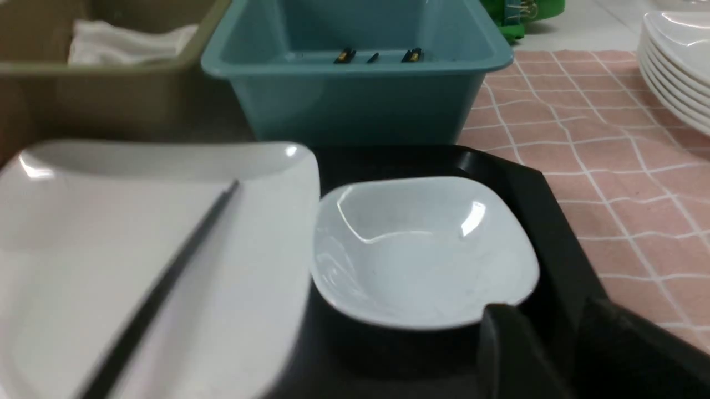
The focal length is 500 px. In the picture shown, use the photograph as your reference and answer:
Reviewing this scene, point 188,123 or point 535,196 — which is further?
point 188,123

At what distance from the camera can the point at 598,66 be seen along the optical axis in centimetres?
61.7

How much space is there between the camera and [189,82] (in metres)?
0.41

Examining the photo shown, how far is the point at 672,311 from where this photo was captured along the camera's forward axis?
316mm

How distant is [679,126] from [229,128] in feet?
1.45

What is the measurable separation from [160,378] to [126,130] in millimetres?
238

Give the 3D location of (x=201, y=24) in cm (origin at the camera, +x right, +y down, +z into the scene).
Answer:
(-14.2, -16.0, 43.9)

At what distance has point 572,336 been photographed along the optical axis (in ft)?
0.84

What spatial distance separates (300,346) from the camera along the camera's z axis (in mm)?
293

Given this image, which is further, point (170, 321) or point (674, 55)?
point (674, 55)

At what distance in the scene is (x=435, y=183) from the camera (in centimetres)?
38.1

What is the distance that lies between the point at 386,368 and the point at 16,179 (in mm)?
329

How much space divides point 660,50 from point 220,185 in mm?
455

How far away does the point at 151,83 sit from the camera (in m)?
0.39

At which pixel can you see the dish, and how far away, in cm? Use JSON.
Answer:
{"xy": [416, 255], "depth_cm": 35.3}

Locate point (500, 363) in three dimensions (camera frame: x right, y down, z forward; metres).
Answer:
(0.024, 0.027, 0.088)

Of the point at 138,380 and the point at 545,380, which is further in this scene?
the point at 138,380

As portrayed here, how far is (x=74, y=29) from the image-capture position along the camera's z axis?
1.954ft
